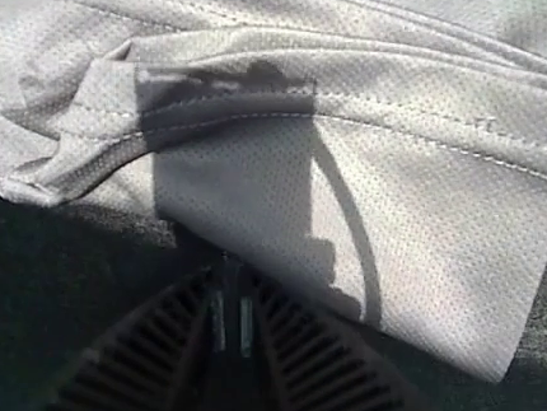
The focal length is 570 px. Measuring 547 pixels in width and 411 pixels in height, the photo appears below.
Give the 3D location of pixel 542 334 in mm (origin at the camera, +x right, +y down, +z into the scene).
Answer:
(84, 40, 181)

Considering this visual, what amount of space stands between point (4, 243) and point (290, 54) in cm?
10.4

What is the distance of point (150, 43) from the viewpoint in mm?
134

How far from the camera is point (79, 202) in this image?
0.519 ft

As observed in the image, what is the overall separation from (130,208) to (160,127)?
2.8 cm

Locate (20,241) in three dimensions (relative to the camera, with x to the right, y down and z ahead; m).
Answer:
(-0.074, 0.010, 0.170)

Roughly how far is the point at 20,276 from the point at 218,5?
0.341ft

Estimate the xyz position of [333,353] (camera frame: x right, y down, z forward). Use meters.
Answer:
(0.011, 0.026, 0.101)

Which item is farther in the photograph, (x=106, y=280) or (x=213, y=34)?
(x=106, y=280)

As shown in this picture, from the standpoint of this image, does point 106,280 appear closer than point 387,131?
No

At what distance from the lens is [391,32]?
12.8 centimetres

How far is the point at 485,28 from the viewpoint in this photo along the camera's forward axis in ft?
0.415

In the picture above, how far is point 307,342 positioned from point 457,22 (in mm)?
77

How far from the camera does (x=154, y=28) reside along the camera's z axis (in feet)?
0.439

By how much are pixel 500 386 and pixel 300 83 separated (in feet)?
0.413

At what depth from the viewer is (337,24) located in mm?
128

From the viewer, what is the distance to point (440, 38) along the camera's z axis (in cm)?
12.7

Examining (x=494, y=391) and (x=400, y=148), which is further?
(x=494, y=391)

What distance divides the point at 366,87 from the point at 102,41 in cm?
6.3

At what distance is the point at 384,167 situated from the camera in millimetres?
137

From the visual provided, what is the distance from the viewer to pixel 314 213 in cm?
14.2
